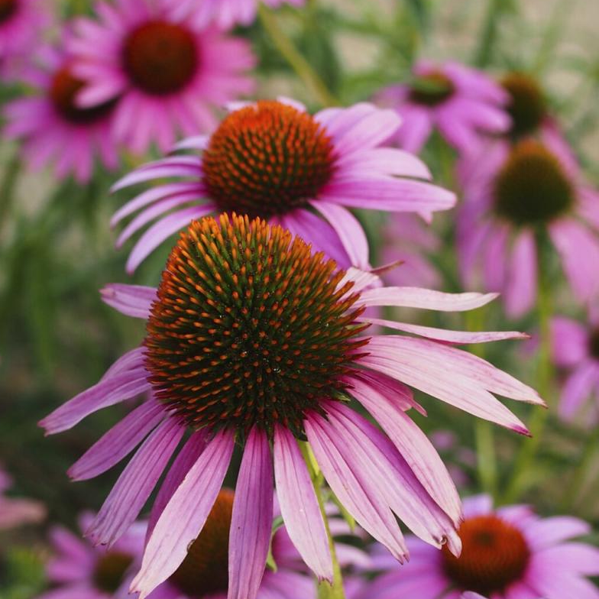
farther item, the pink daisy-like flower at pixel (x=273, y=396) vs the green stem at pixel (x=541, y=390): The green stem.
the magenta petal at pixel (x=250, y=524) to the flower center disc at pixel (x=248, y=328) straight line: 4 centimeters.
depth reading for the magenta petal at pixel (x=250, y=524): 25 centimeters.
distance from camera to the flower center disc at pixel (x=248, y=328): 27 centimeters.
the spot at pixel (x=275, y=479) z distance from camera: 25 centimeters.
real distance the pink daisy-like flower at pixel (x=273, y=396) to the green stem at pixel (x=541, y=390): 16 centimeters.
